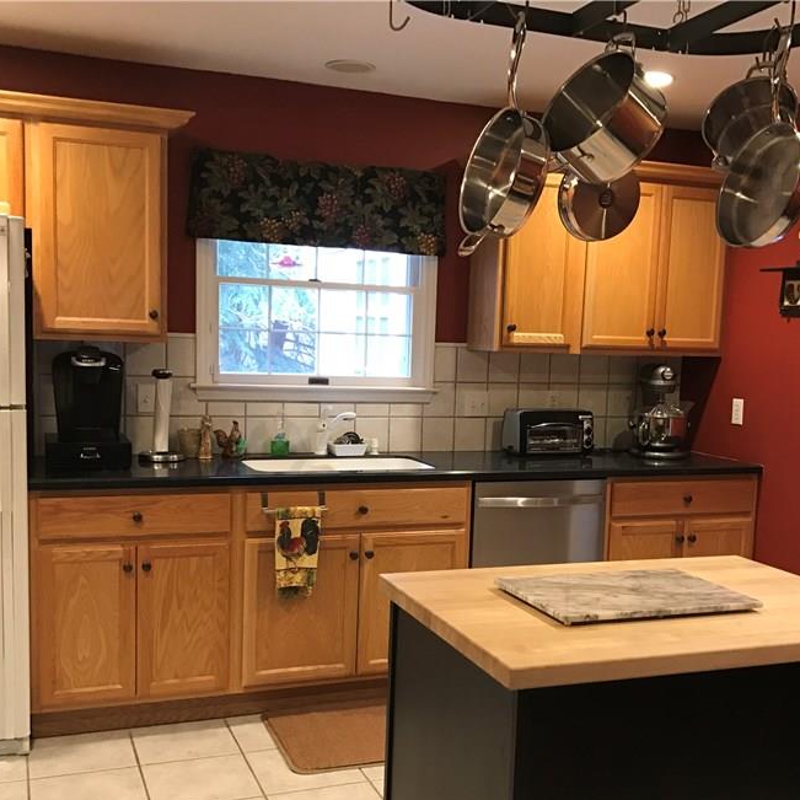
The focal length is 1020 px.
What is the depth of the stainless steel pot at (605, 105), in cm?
209.8
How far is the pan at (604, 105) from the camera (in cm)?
209.8
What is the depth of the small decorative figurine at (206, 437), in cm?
402.8
